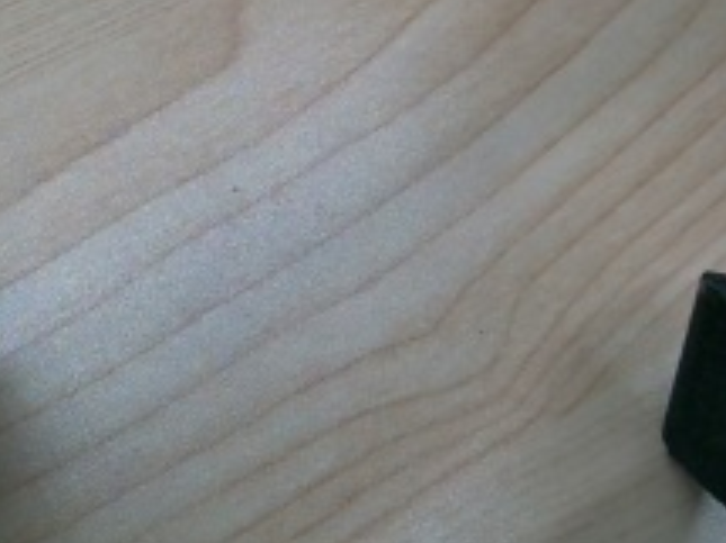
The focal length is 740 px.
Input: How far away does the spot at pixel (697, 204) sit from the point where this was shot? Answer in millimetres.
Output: 117 millimetres.
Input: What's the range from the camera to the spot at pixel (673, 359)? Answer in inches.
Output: 4.2 inches.
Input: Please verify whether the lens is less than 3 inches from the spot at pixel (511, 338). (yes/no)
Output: No.
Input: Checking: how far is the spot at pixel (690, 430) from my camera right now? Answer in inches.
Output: 3.4 inches.
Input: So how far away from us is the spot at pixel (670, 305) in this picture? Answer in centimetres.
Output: 10.9 centimetres.
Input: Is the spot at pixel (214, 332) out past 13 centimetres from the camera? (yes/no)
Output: No.
